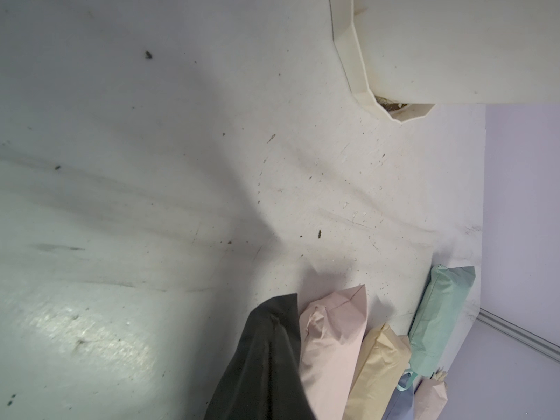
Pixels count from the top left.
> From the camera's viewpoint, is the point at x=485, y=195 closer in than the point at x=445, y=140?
No
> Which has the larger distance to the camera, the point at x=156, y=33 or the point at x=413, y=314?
point at x=413, y=314
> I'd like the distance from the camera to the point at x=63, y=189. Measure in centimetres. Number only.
9.6
